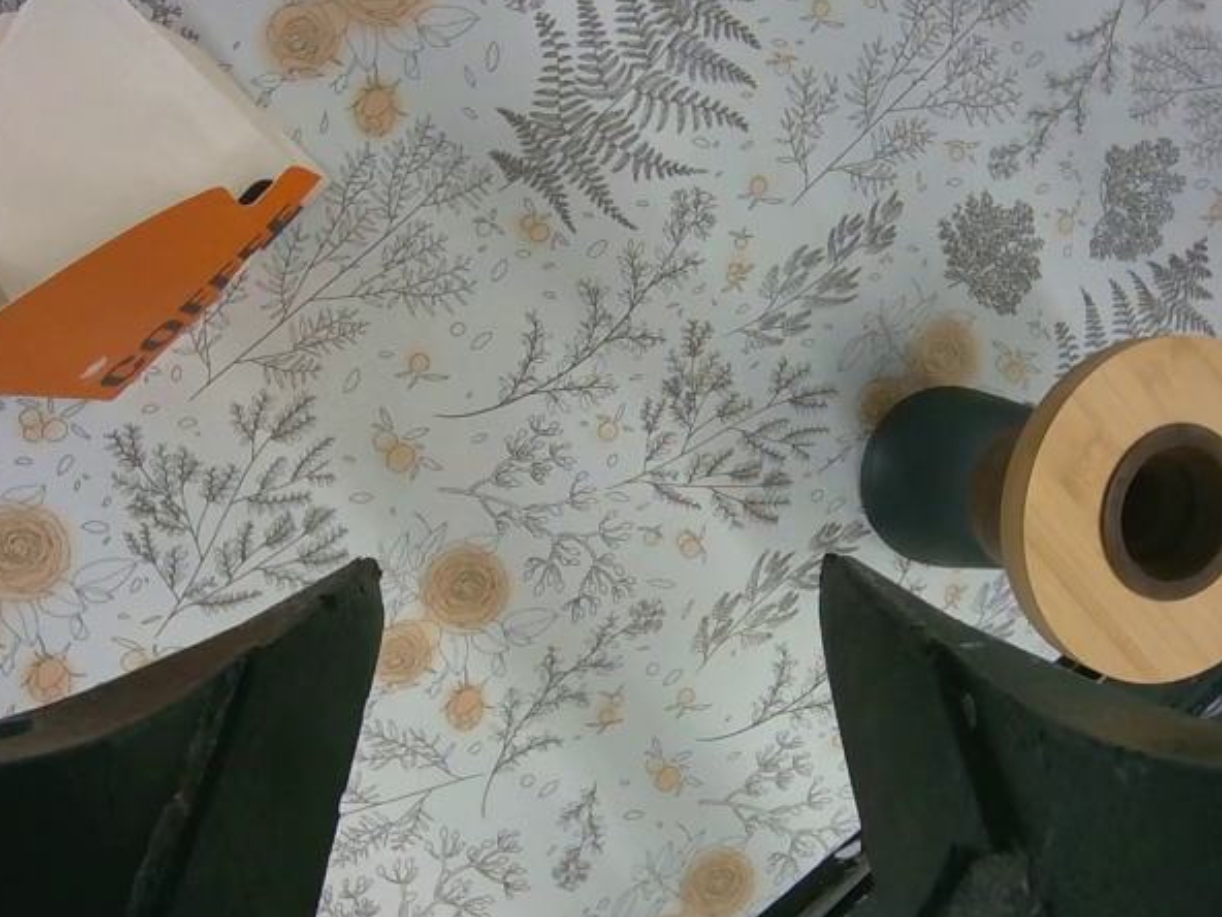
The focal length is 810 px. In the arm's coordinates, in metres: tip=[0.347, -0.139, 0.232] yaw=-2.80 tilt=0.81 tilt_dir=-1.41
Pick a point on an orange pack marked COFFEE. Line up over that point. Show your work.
Orange pack marked COFFEE: pixel (131, 306)
Going straight down, the gripper lands at: (512, 484)
Error right in the image ≈ -0.130 m
Error up in the image ≈ 0.067 m
Image right, in the arm's axes = (cos(yaw), sin(yaw)) = (cos(-2.80), sin(-2.80)) = (-0.942, -0.335)
Image up, in the arm's axes = (-sin(yaw), cos(yaw)) = (0.335, -0.942)
Move = error right · image right + error up · image up = -0.130 · (-0.942, -0.335) + 0.067 · (0.335, -0.942) = (0.145, -0.020) m
Target = tip + move = (0.347, -0.139) + (0.145, -0.020) = (0.492, -0.159) m
Length of the move = √(0.145² + (-0.020)²) = 0.146 m
Lined up already (within 0.02 m)? 0.146 ≥ 0.02, so no
